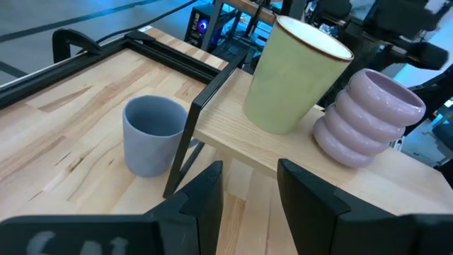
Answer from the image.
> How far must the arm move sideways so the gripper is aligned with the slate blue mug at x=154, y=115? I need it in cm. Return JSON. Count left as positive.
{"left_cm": 12.6}
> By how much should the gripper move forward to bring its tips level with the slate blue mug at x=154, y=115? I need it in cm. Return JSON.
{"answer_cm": 24.4}
